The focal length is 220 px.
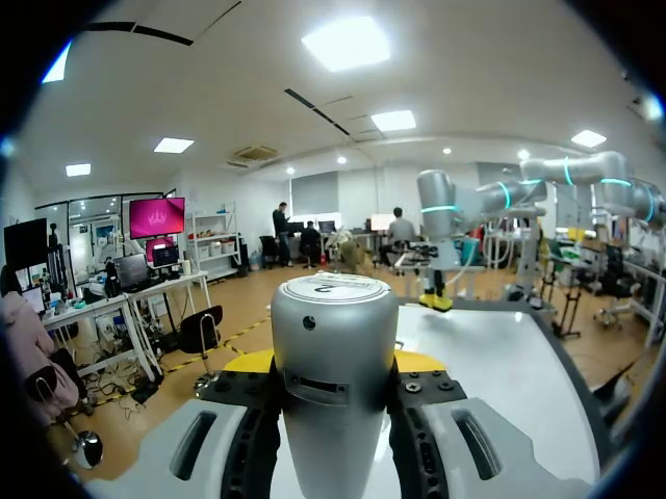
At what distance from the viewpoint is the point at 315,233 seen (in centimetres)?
522.0

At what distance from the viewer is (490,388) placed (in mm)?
299

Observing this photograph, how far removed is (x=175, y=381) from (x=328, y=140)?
4.193 meters

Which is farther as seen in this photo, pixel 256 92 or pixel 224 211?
pixel 224 211

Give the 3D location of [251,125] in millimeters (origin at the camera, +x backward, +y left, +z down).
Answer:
(-2641, 1283, -1954)

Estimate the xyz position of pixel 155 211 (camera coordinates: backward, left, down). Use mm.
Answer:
(-1494, 1700, -429)

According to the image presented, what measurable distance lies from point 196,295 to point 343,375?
165.45 inches

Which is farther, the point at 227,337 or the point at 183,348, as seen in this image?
the point at 227,337

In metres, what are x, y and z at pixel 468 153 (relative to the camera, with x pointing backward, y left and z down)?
(-3.682, -2.753, -2.207)

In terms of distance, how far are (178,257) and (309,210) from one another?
4194 millimetres

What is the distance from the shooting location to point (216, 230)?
450.9 cm

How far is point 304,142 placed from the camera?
145.68 inches

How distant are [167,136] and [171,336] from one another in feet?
9.135

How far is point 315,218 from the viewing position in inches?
221.59

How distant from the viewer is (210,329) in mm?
1088

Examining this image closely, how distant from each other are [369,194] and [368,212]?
1.408ft

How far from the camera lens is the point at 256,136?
3.073 metres

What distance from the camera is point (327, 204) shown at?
5.472 metres

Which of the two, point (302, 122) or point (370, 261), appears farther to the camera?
point (370, 261)

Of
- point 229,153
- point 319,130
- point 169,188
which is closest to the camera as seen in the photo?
point 319,130

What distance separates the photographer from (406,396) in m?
0.062

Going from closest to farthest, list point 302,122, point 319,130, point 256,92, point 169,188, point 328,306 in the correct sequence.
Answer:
point 328,306
point 256,92
point 302,122
point 319,130
point 169,188

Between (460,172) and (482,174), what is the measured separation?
54.3 cm
